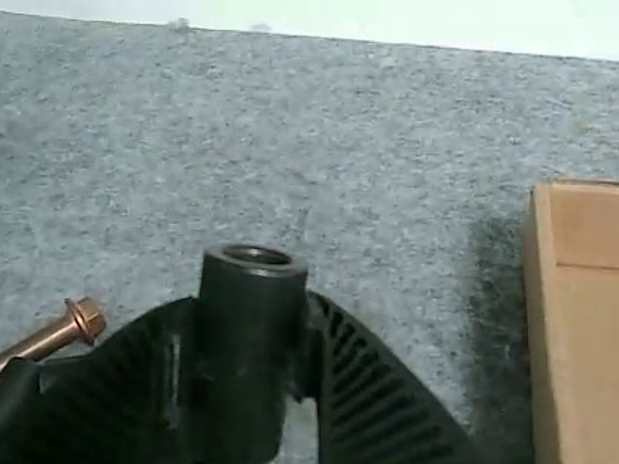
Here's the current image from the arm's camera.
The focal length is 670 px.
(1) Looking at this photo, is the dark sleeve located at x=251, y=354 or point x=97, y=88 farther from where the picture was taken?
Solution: Point x=97, y=88 is the more distant one.
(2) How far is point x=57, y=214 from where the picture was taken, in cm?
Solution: Depth: 31.5 cm.
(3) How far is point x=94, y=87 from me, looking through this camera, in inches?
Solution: 16.1 in from the camera.
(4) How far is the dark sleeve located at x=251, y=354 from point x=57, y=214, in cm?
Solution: It comes to 23.0 cm.
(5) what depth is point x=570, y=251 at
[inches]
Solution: Estimated at 10.8 in.
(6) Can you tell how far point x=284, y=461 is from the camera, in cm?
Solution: The depth is 21.9 cm.
